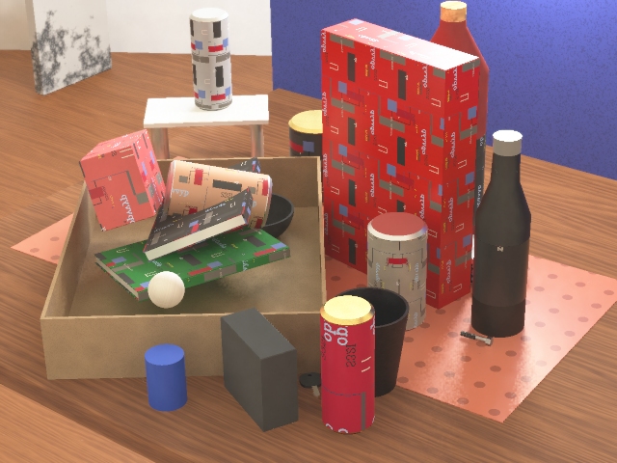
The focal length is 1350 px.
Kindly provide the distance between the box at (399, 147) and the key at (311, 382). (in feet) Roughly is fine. Around 1ft
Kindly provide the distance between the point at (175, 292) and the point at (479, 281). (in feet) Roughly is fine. Around 1ft
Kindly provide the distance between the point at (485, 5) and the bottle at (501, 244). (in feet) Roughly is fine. Around 2ft
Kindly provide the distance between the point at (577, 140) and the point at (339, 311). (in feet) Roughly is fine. Around 2ft
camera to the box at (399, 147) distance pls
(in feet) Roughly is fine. Around 5ft
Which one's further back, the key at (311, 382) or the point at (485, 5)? The point at (485, 5)
